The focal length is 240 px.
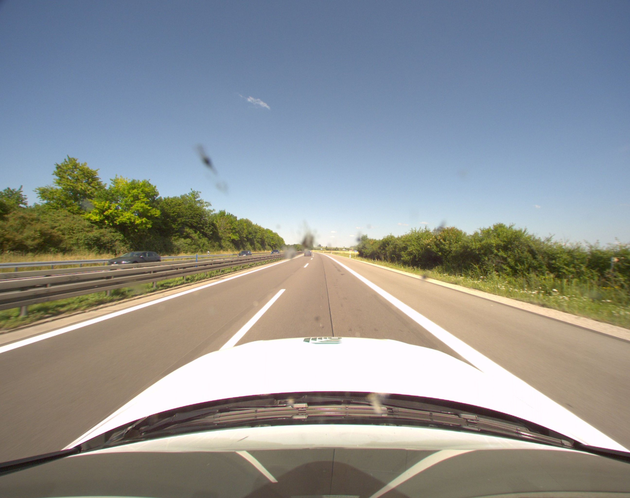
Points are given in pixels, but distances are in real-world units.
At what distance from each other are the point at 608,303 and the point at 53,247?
120 feet

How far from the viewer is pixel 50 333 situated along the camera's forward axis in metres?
4.51

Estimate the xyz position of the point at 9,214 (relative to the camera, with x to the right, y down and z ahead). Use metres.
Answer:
(-29.70, -3.09, 22.57)

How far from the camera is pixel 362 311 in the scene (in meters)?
5.66

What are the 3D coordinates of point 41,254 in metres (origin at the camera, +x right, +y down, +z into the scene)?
(-24.55, 0.61, 20.82)

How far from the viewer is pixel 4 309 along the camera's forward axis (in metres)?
4.90

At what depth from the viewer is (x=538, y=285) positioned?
9125mm

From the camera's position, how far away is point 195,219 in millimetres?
46546

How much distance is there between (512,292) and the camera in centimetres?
923

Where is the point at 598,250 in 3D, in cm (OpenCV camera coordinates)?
(946, 11, 798)

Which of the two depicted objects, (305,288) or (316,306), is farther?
(305,288)

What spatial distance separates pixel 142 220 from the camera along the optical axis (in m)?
29.6

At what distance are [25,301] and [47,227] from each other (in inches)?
954

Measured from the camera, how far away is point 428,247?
56.6 feet

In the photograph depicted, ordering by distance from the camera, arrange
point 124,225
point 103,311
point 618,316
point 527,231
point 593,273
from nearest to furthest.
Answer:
1. point 618,316
2. point 103,311
3. point 593,273
4. point 527,231
5. point 124,225

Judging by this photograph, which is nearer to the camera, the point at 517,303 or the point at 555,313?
the point at 555,313

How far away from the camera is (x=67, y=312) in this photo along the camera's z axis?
5791 millimetres

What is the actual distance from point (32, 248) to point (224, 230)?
153 ft

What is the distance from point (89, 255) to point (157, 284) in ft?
75.2

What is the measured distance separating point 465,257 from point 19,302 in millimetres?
18458

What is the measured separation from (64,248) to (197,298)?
1015 inches

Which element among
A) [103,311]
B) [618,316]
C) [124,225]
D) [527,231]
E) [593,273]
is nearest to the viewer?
[618,316]

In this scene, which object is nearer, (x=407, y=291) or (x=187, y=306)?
(x=187, y=306)
